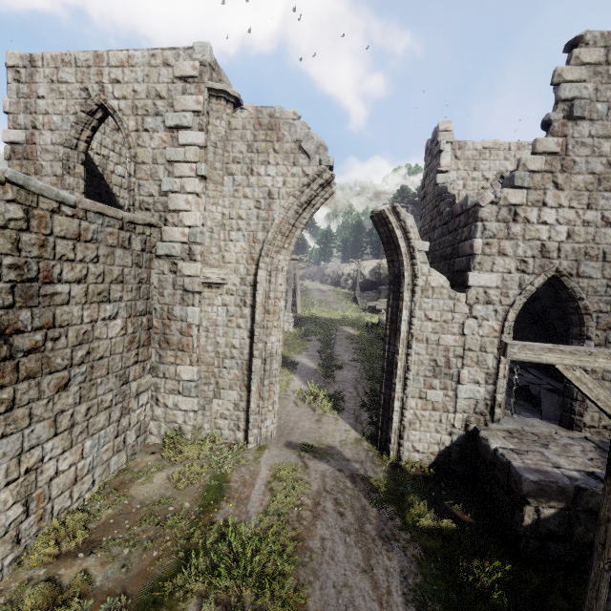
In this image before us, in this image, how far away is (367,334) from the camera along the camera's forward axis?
2056 centimetres

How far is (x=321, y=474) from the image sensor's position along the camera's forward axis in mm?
7625

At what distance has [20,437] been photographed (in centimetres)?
516

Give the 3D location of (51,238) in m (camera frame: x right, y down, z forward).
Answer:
(-4.52, -1.19, 5.42)

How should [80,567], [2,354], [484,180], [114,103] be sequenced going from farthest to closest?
1. [484,180]
2. [114,103]
3. [80,567]
4. [2,354]

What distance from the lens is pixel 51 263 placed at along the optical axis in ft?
17.9

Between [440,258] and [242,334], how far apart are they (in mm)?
7030

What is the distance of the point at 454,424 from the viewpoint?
8.09 meters

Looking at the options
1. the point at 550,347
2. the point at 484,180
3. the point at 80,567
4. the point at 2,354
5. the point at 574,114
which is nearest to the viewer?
the point at 550,347

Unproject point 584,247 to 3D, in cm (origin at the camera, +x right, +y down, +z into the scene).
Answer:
(686, -142, 750)

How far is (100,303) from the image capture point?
6.63 metres

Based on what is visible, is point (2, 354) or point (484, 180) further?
point (484, 180)

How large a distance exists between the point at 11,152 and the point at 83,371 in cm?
733

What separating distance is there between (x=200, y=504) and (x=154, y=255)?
6.23m

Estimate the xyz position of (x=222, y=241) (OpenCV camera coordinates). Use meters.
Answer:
(-2.30, -1.80, 8.52)

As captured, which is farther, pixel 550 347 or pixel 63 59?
pixel 63 59

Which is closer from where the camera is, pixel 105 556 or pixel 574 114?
pixel 105 556

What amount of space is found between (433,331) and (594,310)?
383 cm

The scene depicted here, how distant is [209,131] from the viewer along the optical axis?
8117mm

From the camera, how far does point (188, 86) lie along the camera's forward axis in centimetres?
794

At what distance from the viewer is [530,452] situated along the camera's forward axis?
22.1 feet

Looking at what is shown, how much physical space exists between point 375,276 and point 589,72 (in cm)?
3553

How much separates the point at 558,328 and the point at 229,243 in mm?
12431
